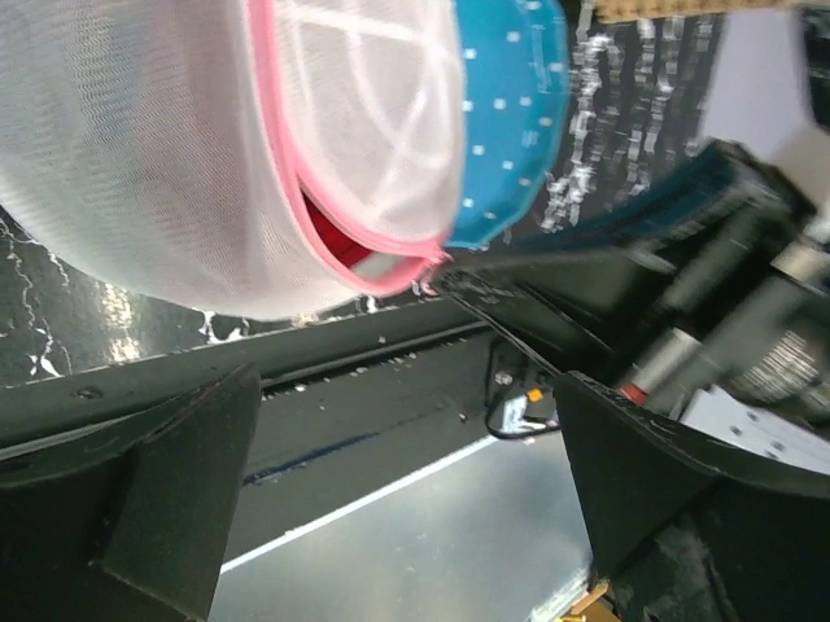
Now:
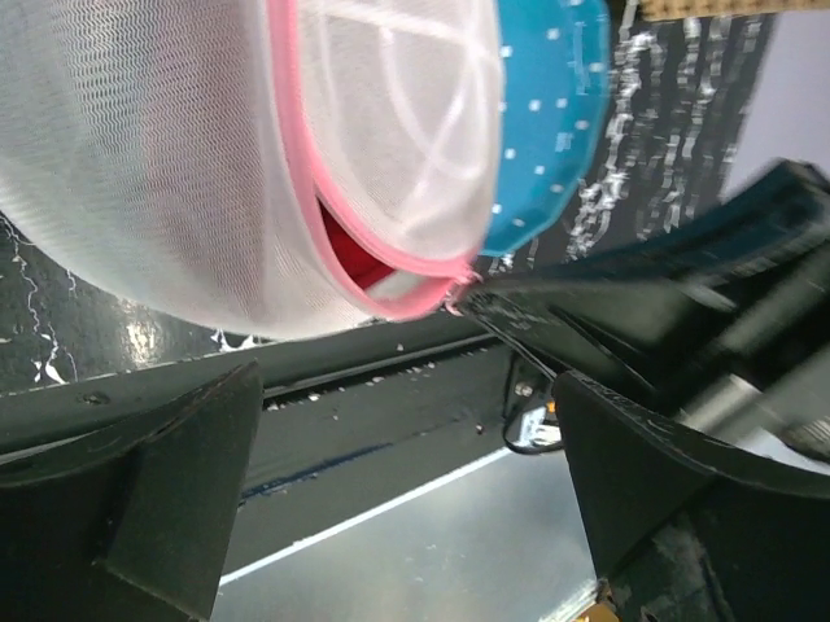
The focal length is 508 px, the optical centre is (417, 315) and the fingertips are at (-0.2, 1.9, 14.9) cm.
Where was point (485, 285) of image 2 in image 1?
[456, 264]
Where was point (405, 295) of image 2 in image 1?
[383, 274]
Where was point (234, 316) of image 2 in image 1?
[222, 291]
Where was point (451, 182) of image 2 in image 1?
[419, 170]
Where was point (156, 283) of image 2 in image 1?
[150, 268]
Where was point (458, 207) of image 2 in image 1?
[427, 194]
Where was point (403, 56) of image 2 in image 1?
[370, 56]
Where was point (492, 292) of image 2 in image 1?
[462, 269]
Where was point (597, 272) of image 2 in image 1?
[554, 245]
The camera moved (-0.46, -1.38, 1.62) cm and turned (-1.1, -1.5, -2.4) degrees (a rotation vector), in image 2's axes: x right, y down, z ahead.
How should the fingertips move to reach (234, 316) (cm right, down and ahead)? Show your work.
In image 1: (222, 291)
Lens distortion: small
Without the rotation = (222, 291) rotated by (1.1, 1.5, 2.4) degrees = (238, 274)
Shift in y = 274 − 316 = -42 px
Pixels from centre = 274 − 315 = -41 px
Depth = (focal length × move down − pixels from centre × move ahead) / shift = (508 × (-1.38) − (-41) × 1.62) / (-42) = (-701.04 − (-66.42)) / (-42) = -634.62 / (-42) = 15.1 cm
Right of the camera = (x − centre x) × depth / focal length = (234 − 417) × 15.1 / 508 = -5.4 cm
Down from the camera = (y − centre y) × depth / focal length = (316 − 315) × 15.1 / 508 = 0.0 cm
Offset = (right, down, depth) − fingertips = (-5.4, 0.0, 15.1) − (-0.2, 1.9, 14.9) = (-5.2, -1.9, 0.2) cm
Between the fingers? no
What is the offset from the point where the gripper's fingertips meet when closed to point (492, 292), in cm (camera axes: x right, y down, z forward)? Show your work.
In image 1: (462, 269)
Lens distortion: small
Without the rotation = (462, 269) rotated by (1.1, 1.5, 2.4) degrees = (478, 261)
Shift in y = 261 − 292 = -31 px
Pixels from centre = 261 − 315 = -54 px
Depth = (focal length × move down − pixels from centre × move ahead) / shift = (508 × (-1.38) − (-54) × 1.62) / (-31) = (-701.04 − (-87.48)) / (-31) = -613.56 / (-31) = 19.8 cm
Right of the camera = (x − centre x) × depth / focal length = (492 − 417) × 19.8 / 508 = 2.9 cm
Down from the camera = (y − centre y) × depth / focal length = (292 − 315) × 19.8 / 508 = -0.9 cm
Offset = (right, down, depth) − fingertips = (2.9, -0.9, 19.8) − (-0.2, 1.9, 14.9) = (3.1, -2.8, 4.9) cm
Between the fingers? no
